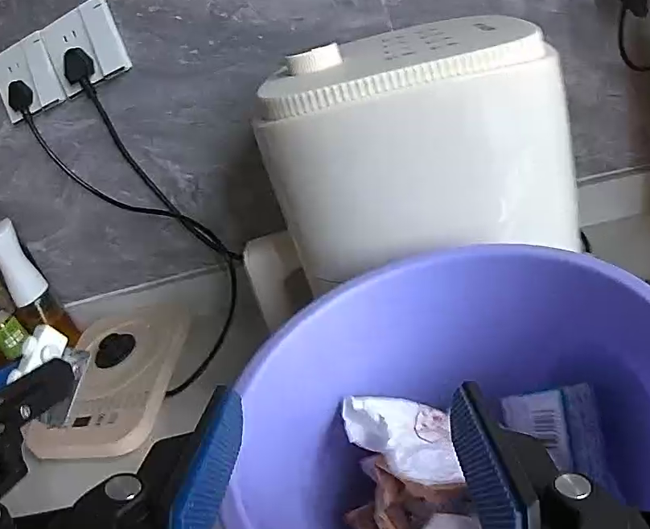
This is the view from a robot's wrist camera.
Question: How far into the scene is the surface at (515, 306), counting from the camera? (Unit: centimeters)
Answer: About 24.0 centimeters

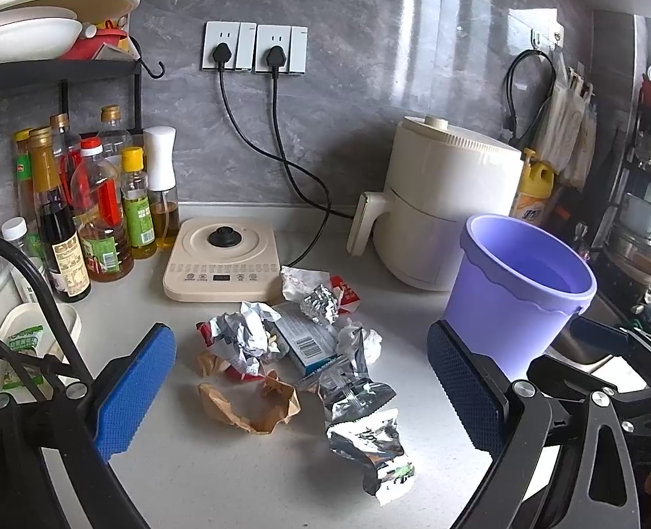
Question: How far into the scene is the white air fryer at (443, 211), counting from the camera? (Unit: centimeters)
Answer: About 42.1 centimeters

